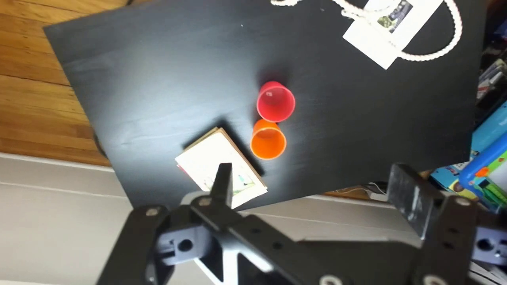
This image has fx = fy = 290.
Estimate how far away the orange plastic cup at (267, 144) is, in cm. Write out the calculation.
Physical size ≈ 8.2 cm
Opposite edges: (265, 159), (272, 122)
Apparent size = √((272 − 265)² + (159 − 122)²) = 38 px
Distance from the camera = focal length × physical size ÷ apparent size = 290 × 8.2 ÷ 38 = 62.6 cm
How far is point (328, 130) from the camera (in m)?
0.708
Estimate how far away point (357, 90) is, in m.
0.667
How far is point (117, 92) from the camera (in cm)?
64.6
